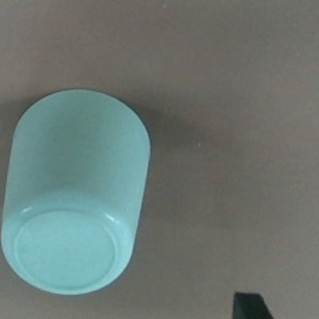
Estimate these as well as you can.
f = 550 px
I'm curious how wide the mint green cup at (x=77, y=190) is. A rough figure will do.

Around 6 centimetres, I'd say.

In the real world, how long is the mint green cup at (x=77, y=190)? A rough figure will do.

It comes to about 10 centimetres.

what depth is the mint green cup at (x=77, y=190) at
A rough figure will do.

It's 23 centimetres away.

